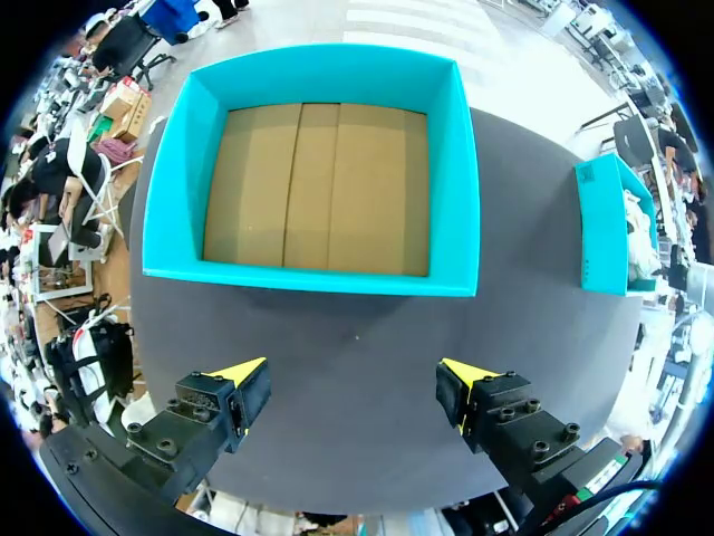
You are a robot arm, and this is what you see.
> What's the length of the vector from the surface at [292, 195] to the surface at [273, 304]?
6.5 in
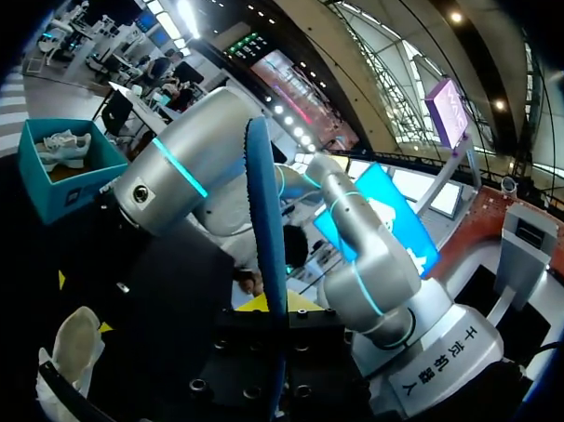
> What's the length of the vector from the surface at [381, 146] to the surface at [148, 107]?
251.7 in
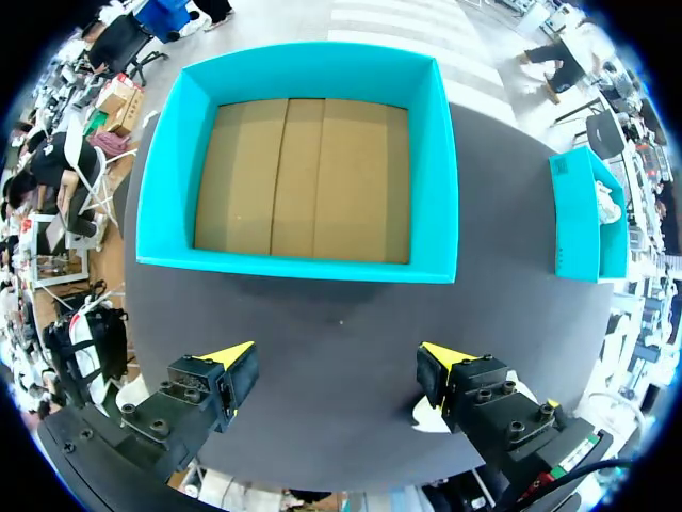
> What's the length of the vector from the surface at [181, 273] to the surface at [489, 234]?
22.3 in
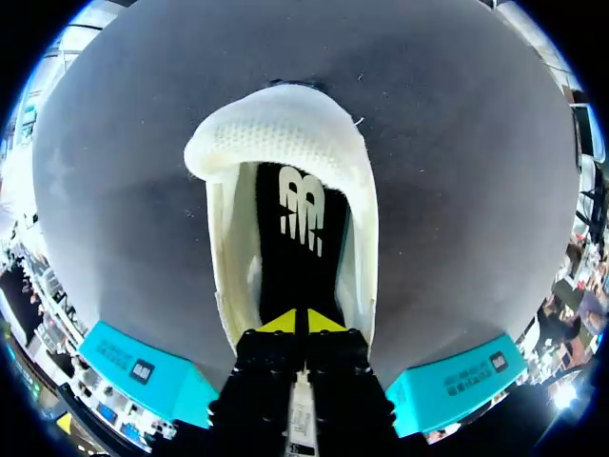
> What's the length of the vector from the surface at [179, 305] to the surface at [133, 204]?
5.6 in
